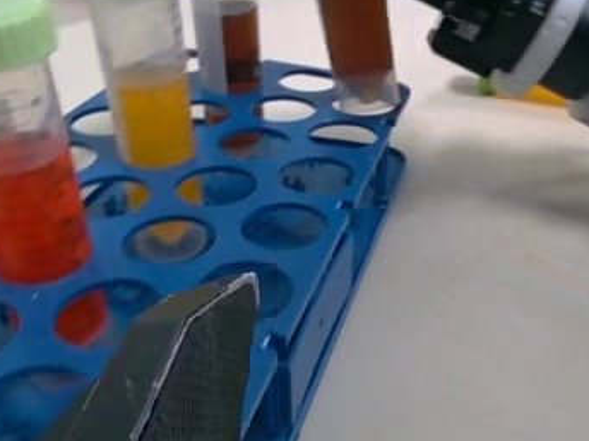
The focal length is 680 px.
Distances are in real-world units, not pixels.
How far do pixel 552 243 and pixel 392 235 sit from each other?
7.0cm

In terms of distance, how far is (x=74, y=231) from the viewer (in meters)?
0.203

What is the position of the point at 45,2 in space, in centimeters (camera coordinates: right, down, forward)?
(-6.0, -5.4, 17.5)

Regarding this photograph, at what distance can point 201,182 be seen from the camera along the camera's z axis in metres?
0.258

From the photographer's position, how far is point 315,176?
259 mm

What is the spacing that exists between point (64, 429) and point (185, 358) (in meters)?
0.014

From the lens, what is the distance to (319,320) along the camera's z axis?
0.210 m

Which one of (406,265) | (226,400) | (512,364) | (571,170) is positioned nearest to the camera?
(226,400)

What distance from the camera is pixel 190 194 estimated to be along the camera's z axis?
0.255m

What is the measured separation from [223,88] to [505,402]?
0.183 meters

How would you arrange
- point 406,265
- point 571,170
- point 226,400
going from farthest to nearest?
1. point 571,170
2. point 406,265
3. point 226,400

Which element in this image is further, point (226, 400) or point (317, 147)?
point (317, 147)

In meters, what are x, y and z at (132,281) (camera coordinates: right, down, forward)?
(-0.046, 0.018, 0.201)

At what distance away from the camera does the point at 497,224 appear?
0.296 m

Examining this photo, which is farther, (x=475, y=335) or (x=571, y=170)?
(x=571, y=170)

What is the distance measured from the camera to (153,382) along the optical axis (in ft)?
0.229

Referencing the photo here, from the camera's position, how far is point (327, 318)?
0.734 ft

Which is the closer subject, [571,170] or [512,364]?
[512,364]

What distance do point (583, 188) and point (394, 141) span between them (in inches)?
4.07

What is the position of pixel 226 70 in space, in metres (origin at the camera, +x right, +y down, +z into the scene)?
(-0.029, -0.066, 0.305)

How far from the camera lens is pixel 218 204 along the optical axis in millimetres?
254

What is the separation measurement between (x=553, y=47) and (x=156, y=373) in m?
0.232

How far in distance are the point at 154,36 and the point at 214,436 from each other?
0.175 m
